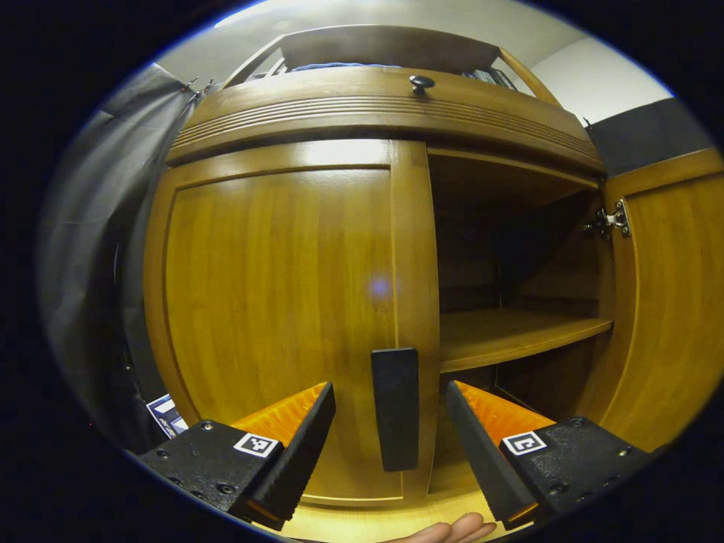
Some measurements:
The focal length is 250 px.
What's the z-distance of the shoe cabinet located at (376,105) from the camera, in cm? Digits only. 16.4
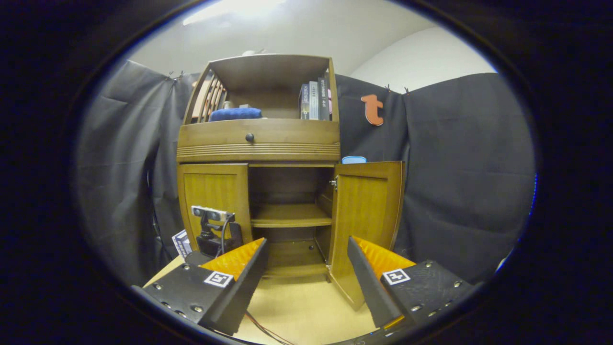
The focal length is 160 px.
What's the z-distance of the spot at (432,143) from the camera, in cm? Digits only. 77.4
